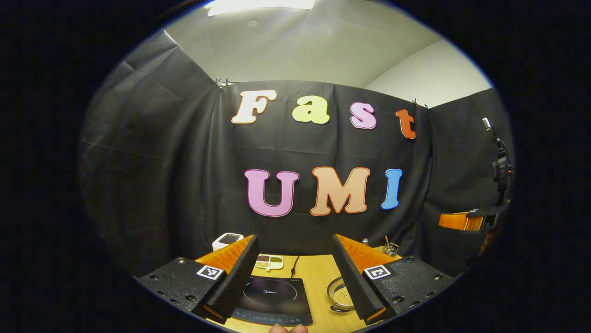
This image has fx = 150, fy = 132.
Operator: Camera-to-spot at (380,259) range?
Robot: 80 millimeters
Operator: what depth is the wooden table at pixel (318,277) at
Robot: 535 millimeters
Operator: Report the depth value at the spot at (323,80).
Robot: 1773 millimeters
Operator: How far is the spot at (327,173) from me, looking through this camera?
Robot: 798 millimeters
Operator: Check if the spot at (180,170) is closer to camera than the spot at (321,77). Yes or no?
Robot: yes
